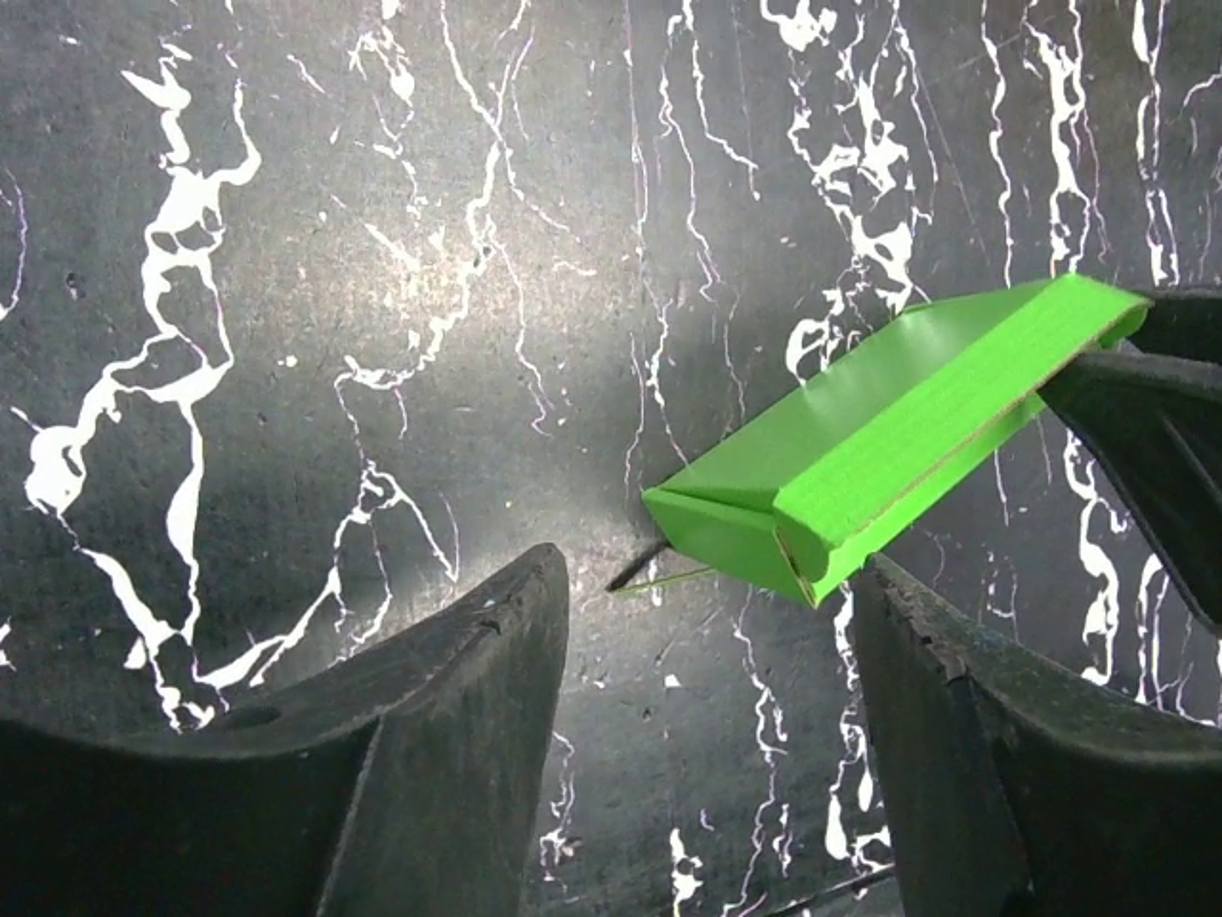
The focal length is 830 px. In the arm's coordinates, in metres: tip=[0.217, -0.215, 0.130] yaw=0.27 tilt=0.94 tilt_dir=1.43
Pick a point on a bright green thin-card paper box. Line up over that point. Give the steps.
Bright green thin-card paper box: pixel (799, 495)
Going straight down, the gripper lands at: (530, 509)
Error right in the picture ≈ 0.039 m
Error up in the picture ≈ 0.009 m
Picture right, in the arm's axes = (cos(yaw), sin(yaw)) = (cos(0.27), sin(0.27)) = (0.964, 0.267)
Picture up, in the arm's axes = (-sin(yaw), cos(yaw)) = (-0.267, 0.964)
Move = error right × picture right + error up × picture up = 0.039 × (0.964, 0.267) + 0.009 × (-0.267, 0.964) = (0.035, 0.019) m
Target = tip + move = (0.217, -0.215) + (0.035, 0.019) = (0.252, -0.196) m
Length of the move = √(0.035² + 0.019²) = 0.040 m
Already lined up (within 0.02 m)? 0.040 ≥ 0.02, so no
